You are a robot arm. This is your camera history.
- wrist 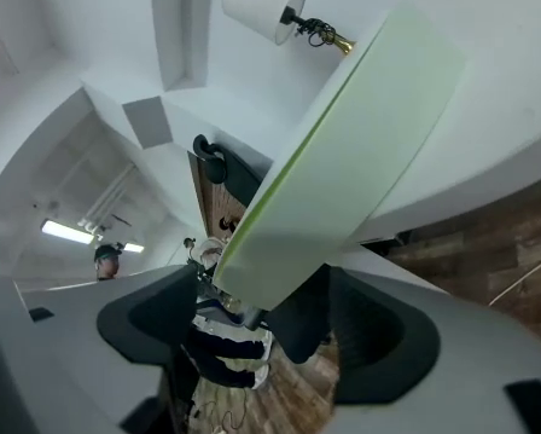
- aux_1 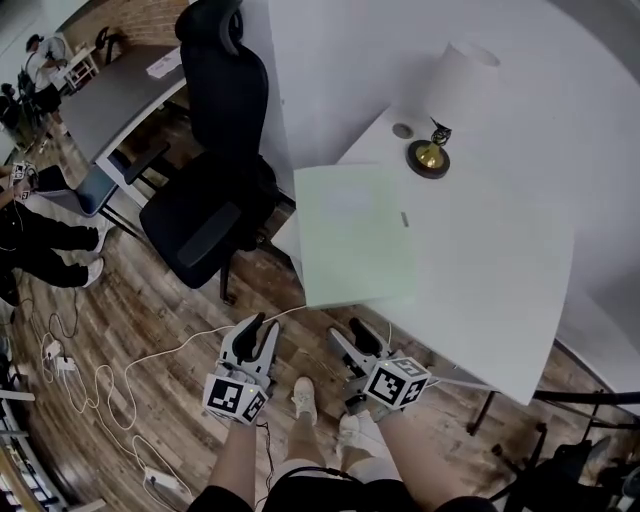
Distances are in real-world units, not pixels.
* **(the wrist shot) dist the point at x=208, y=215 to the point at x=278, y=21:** 3.4 meters
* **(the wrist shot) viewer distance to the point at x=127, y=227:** 3.5 meters
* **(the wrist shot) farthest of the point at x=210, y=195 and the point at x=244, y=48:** The point at x=210, y=195
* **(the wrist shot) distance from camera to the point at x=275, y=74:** 0.6 meters
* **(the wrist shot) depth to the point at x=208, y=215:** 3.4 meters
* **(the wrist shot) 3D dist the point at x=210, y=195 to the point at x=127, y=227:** 2.8 meters
